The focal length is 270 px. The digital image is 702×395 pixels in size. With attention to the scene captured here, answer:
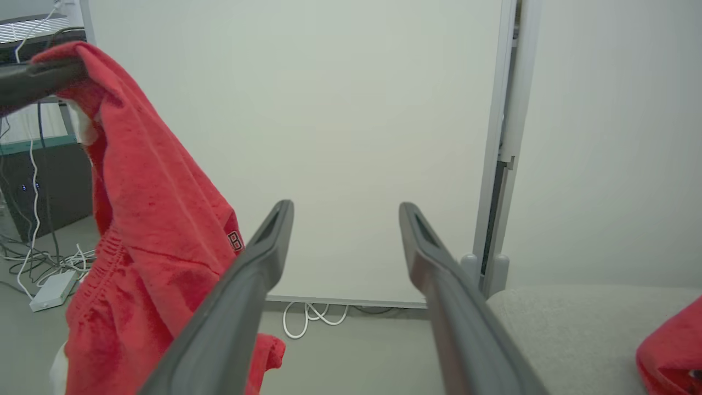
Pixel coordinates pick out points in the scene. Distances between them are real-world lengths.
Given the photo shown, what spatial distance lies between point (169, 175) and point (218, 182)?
63.2cm

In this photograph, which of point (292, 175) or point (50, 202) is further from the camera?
point (50, 202)

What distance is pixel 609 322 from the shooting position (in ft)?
1.034

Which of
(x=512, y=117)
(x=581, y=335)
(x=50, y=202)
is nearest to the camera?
(x=581, y=335)

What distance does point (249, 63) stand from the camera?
2.019 ft

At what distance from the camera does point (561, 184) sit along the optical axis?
24.31 inches

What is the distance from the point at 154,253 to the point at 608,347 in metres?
0.438

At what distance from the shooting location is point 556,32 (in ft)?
1.717

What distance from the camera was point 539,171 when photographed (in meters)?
0.616

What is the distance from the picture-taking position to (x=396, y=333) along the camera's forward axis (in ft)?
2.499

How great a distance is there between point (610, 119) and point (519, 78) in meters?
0.223

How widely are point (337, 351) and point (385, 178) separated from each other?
1.563ft

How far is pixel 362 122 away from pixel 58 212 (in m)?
1.978

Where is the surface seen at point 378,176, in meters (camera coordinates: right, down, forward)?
(0.074, -0.048, 0.664)

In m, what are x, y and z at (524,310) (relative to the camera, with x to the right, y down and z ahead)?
(0.250, 0.162, 0.372)

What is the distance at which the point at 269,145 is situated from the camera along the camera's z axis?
2.200 feet

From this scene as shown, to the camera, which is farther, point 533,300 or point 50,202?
point 50,202

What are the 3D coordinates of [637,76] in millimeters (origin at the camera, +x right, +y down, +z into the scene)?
(607, -252, 524)

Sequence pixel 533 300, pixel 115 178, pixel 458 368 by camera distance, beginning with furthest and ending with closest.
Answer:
pixel 533 300 → pixel 115 178 → pixel 458 368

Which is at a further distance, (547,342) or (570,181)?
(570,181)

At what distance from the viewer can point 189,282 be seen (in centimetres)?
13.0

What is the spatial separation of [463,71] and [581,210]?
0.443m

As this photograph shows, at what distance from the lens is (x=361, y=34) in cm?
57.2
